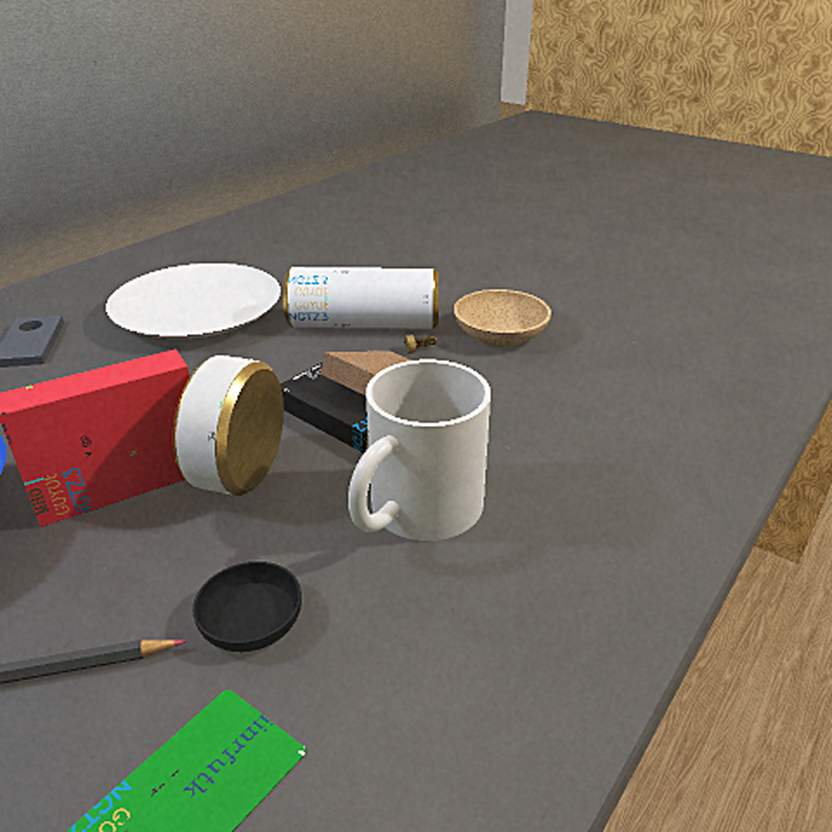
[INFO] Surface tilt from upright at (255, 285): 60°
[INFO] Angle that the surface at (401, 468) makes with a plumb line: 0°
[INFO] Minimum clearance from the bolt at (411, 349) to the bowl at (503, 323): 0.024 m
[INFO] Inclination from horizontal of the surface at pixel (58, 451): 90°
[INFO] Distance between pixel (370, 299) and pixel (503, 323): 0.126 m
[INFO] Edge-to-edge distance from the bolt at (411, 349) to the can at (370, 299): 0.015 m
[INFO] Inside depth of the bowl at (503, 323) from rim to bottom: 0.021 m
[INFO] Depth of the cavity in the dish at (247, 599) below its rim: 0.012 m
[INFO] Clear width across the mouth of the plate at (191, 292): 0.151 m
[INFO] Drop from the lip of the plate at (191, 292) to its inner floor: 0.015 m
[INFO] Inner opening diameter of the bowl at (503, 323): 0.079 m
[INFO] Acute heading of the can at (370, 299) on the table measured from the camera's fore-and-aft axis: 89°
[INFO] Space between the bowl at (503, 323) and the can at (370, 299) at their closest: 0.013 m
